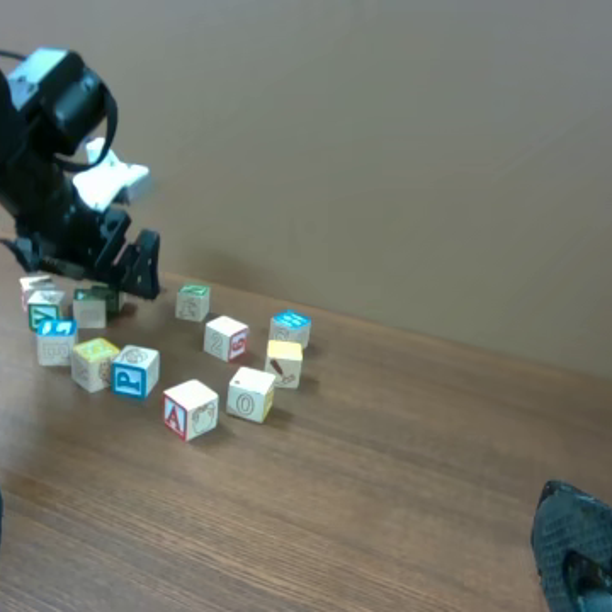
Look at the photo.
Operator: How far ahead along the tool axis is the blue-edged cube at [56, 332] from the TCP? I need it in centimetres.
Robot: Roughly 34.2 centimeters
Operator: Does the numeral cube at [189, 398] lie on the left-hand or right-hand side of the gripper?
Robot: Left
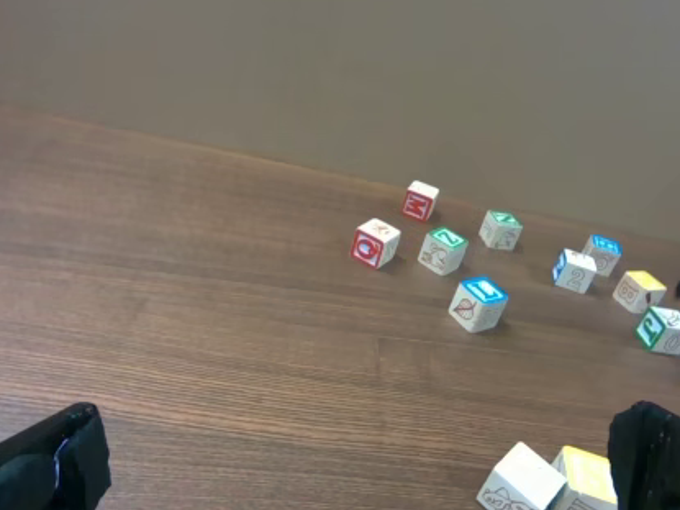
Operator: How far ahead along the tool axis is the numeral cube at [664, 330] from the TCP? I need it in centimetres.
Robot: Roughly 30.1 centimeters
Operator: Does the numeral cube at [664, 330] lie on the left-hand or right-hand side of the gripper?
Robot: Right
